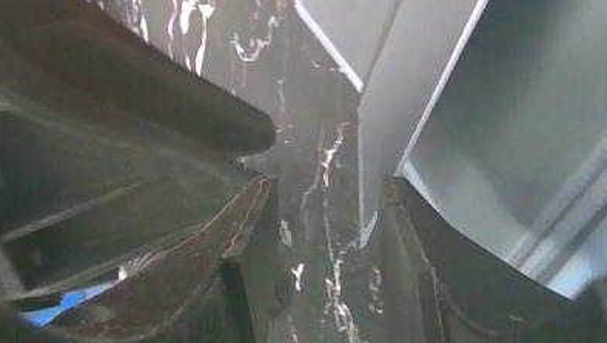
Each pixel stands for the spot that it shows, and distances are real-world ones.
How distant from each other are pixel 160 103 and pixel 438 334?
17.2cm

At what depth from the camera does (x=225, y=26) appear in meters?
0.321

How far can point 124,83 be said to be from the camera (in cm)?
21.9

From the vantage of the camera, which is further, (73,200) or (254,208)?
(73,200)

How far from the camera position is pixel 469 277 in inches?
3.37

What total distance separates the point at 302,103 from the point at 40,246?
0.109 metres

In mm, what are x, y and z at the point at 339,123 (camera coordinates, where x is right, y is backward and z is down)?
(13, -244, -18)

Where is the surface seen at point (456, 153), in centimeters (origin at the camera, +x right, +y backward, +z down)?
(4.0, -17.3, -0.5)

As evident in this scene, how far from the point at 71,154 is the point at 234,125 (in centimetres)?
6.0

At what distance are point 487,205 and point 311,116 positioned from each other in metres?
0.109

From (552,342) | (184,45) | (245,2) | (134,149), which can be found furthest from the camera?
(184,45)

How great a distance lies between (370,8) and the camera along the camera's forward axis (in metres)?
0.197

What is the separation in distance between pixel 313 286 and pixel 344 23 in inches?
4.89

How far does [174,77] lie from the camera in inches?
8.75

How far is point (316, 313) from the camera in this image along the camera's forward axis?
295 mm

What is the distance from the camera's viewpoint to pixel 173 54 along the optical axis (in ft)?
1.318

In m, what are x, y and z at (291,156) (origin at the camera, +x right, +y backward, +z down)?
(-0.005, -0.285, -0.007)

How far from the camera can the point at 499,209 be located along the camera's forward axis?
0.532 ft

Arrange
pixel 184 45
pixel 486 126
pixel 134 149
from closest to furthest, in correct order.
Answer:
1. pixel 486 126
2. pixel 134 149
3. pixel 184 45

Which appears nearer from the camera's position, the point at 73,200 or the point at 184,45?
the point at 73,200

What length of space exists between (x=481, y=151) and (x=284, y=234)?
0.155 m

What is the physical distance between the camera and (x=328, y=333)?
287mm

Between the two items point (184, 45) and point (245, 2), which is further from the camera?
point (184, 45)
